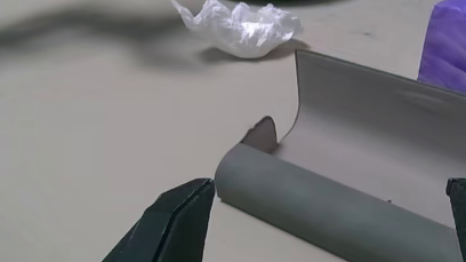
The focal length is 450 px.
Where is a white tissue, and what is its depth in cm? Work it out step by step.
Position in the image: (242, 31)
Edges: (185, 24), (295, 35)
Span in the image = sqrt((295 - 185)^2 + (35 - 24)^2) = 111 px
Physical span ≈ 8.6 cm
Distance from the camera = focal length * physical span / span in the image = 450 * 8.6 / 111 = 34.9 cm
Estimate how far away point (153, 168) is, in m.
0.255
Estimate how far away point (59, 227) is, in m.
0.221
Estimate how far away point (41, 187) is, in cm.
24.3
